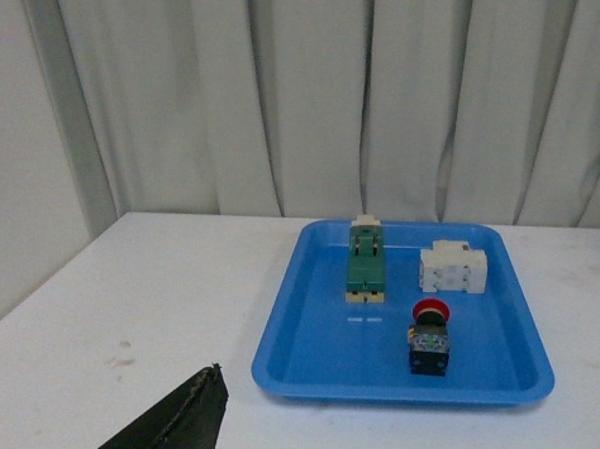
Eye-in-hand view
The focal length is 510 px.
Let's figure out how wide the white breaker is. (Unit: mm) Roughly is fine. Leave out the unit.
76
